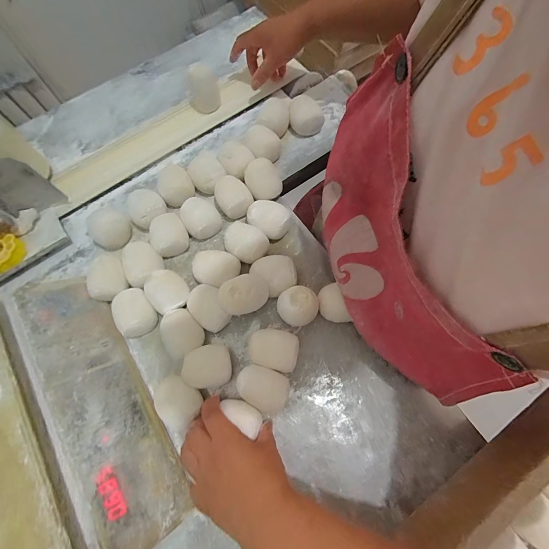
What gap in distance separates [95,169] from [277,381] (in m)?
0.461

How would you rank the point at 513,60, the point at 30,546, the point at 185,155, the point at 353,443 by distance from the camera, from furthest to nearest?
the point at 185,155 > the point at 353,443 > the point at 30,546 > the point at 513,60

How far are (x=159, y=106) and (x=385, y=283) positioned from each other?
0.520 m

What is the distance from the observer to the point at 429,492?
339 mm

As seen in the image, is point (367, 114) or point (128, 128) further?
point (128, 128)

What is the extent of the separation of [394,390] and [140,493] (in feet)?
1.050

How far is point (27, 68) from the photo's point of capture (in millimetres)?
919

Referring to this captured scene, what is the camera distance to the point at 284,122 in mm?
488

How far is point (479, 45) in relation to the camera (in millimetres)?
180

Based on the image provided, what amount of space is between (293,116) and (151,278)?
348 millimetres

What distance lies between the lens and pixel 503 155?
17.2 centimetres

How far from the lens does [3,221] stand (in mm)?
406

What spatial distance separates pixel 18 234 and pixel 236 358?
39.2cm

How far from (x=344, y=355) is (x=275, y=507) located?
0.204 metres

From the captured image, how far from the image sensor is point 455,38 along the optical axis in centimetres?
19.2

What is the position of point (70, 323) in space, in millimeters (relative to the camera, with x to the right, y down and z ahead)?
(-260, 62, 363)

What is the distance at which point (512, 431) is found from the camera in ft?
1.117

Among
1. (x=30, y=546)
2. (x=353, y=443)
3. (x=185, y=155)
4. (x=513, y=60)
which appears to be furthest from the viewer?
(x=185, y=155)

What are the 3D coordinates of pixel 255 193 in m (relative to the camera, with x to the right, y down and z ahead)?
(-0.029, -0.123, 0.438)

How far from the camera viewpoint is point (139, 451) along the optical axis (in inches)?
12.92

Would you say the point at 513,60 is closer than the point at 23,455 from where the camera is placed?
Yes

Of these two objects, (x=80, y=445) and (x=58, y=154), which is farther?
(x=58, y=154)

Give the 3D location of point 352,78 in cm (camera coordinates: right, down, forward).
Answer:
(14.8, -37.1, 54.0)
